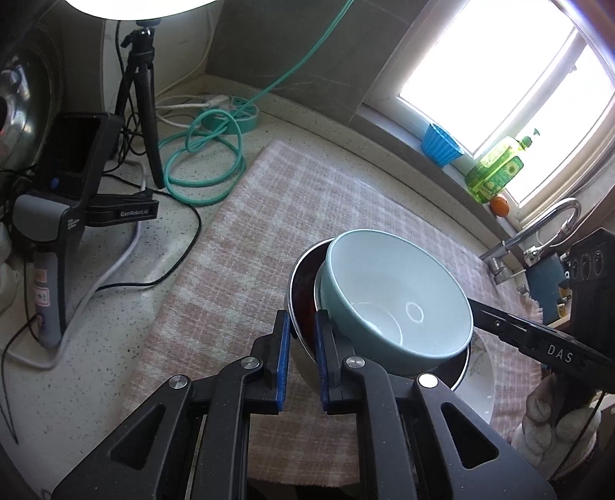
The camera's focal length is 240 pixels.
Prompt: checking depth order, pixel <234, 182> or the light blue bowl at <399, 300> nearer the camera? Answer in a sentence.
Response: The light blue bowl at <399, 300> is in front.

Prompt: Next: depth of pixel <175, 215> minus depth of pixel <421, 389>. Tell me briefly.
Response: By about 19.9 cm.

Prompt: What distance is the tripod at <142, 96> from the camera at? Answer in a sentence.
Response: It's 17.1 cm away.

